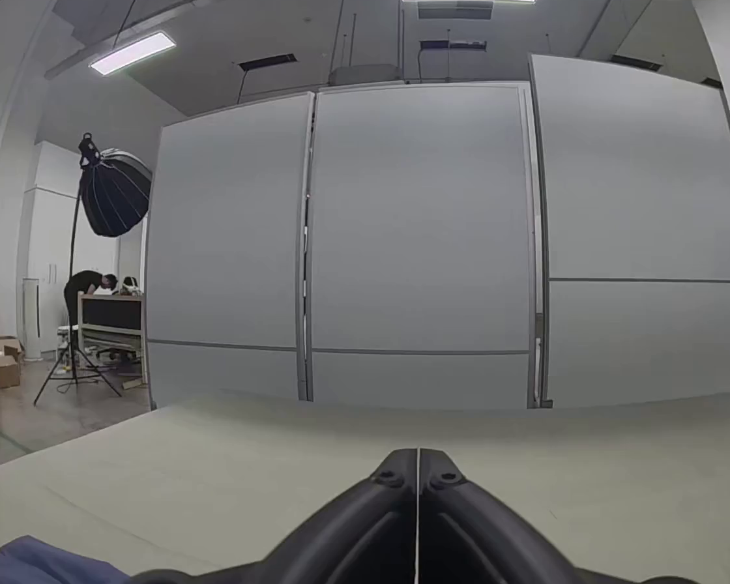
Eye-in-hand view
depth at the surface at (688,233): 126.0 cm
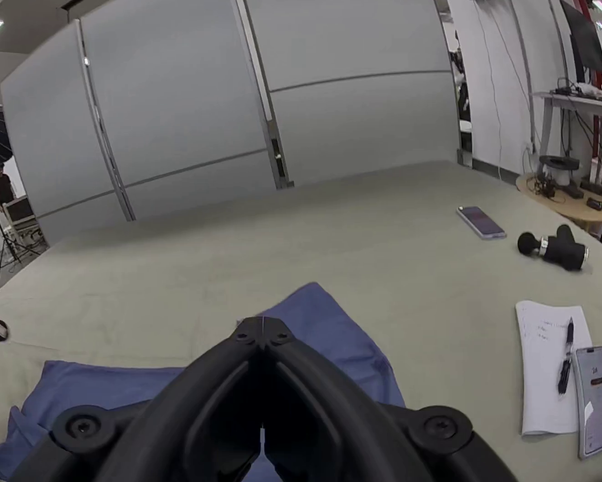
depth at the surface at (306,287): 48.8 cm
